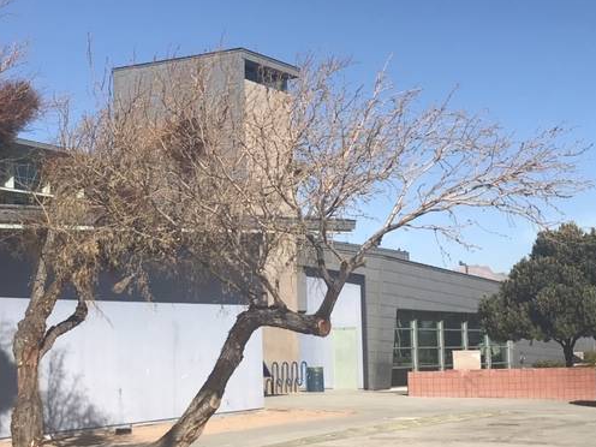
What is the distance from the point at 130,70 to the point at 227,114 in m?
3.04

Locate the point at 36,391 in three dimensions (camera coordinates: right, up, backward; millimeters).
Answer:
(-3010, -1930, -10413)

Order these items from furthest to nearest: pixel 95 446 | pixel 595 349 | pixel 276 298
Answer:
pixel 595 349
pixel 95 446
pixel 276 298

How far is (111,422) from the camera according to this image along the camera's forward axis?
743 inches

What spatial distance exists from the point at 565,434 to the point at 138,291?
9.15 meters

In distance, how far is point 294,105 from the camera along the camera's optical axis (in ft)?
33.8

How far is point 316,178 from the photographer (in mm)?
9877

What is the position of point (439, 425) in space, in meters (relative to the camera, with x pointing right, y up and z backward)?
(2.97, -4.26, -19.28)

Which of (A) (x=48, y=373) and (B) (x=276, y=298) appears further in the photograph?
(A) (x=48, y=373)

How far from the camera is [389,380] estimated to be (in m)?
36.1

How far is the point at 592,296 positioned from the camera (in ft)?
101

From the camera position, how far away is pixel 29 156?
13426 mm

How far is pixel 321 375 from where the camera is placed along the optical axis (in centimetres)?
3309

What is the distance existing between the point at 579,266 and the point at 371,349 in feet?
27.4

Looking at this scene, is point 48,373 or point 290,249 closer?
point 290,249

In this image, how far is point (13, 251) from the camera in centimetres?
1535

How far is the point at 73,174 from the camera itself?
37.0 feet

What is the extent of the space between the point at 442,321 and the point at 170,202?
32.3 meters

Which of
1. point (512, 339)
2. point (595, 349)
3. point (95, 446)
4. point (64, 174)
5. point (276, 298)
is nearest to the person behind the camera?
point (276, 298)

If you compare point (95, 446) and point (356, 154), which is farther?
point (95, 446)

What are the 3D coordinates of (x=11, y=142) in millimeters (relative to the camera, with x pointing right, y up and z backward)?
(-4234, 1200, -13422)

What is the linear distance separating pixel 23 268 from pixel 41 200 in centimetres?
541

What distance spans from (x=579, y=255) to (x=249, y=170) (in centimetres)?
2358
